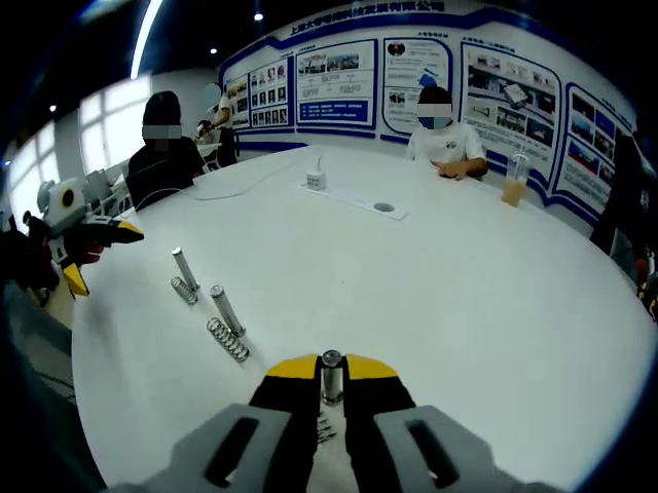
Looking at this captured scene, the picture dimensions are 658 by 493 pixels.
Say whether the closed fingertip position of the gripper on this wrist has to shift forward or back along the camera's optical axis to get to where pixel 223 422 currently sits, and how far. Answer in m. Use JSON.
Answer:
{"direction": "back", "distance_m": 0.080}

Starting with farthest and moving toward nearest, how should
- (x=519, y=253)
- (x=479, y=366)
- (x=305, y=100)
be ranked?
(x=305, y=100), (x=519, y=253), (x=479, y=366)

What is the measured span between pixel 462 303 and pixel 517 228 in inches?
14.24

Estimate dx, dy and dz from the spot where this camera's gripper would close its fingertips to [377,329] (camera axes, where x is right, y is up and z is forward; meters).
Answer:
(0.038, -0.010, 0.067)

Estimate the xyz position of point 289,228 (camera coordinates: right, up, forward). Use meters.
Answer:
(-0.069, 0.040, 0.341)

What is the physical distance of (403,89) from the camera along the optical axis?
1.522m

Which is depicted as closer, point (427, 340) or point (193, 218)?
point (427, 340)

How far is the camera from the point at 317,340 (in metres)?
0.183

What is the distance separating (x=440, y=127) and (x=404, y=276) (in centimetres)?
104.0

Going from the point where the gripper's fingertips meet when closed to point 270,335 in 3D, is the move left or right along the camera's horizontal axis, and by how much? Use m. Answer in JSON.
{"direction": "left", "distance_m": 0.061}

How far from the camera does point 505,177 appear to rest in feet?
4.457

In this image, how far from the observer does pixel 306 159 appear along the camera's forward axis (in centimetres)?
76.9

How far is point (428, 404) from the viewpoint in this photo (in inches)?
5.04

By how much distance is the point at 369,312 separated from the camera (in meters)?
0.209

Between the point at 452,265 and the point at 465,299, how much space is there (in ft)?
0.211

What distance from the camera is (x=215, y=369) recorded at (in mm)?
150

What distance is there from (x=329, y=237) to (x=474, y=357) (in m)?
0.248

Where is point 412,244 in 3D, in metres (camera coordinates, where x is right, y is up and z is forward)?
(0.119, 0.013, 0.307)

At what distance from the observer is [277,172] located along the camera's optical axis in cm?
63.0

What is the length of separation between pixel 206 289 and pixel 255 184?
1.261ft

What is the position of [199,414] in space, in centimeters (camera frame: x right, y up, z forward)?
(-10.6, -12.8, 11.2)

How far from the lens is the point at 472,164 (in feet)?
2.322

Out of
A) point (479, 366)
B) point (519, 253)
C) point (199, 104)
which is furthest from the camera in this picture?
point (199, 104)

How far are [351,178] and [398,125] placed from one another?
1706 millimetres

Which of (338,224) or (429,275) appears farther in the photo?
(338,224)

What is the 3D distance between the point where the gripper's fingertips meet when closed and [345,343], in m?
0.058

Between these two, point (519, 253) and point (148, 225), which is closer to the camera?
point (519, 253)
